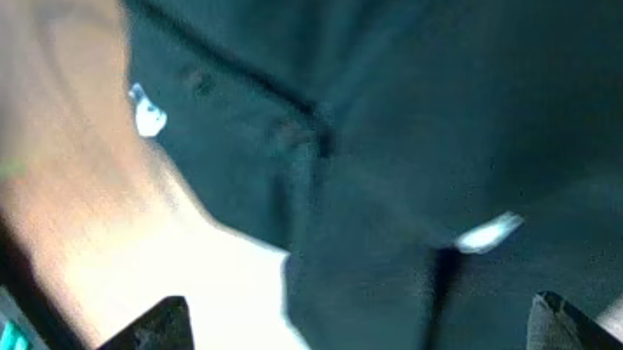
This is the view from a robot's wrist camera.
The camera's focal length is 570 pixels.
The black garment at (425,63) within 10 centimeters of the fingers' ends? Format: JSON Answer: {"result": true}
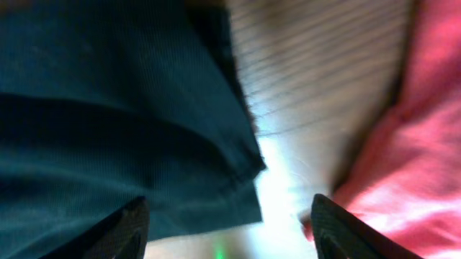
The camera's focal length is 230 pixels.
The black garment at (125,128) within 3.1 centimeters of the fingers' ends? Format: JSON Answer: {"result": false}
